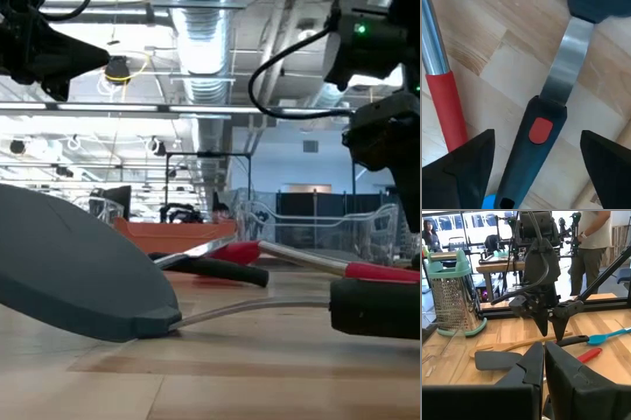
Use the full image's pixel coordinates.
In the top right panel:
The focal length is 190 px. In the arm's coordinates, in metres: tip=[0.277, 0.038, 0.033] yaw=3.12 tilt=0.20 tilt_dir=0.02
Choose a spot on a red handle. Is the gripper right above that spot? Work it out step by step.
Red handle: at (451, 113)
Going straight down, the gripper lands at: (541, 125)
Gap right in the image ≈ -0.071 m
Gap up in the image ≈ -0.002 m
Image right, in the arm's axes = (cos(yaw), sin(yaw)) = (cos(3.12), sin(3.12)) = (-1.000, 0.022)
Image up, in the arm's axes = (-sin(yaw), cos(yaw)) = (-0.022, -1.000)
Move = gap right × image right + gap up × image up = -0.071 × (-1.000, 0.022) + (-0.002) × (-0.022, -1.000) = (0.071, 0.000) m
Target = tip + move = (0.277, 0.038) + (0.071, 0.000) = (0.348, 0.038) m
Length of the move = √(0.071² + 0.000²) = 0.071 m
Lined up (within 0.02 m)? 0.071 ≥ 0.02, so no
